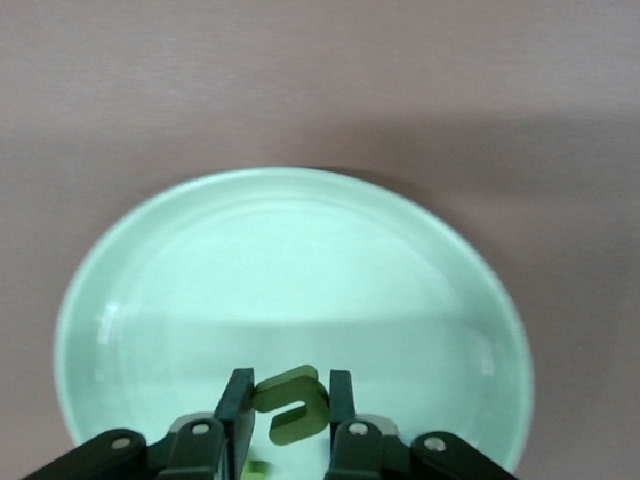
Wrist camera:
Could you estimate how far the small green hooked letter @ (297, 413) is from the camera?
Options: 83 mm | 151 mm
151 mm
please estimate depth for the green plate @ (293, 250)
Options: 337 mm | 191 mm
191 mm
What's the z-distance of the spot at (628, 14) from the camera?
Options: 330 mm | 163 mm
163 mm
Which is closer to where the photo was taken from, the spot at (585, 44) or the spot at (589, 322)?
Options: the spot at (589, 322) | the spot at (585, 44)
the spot at (585, 44)
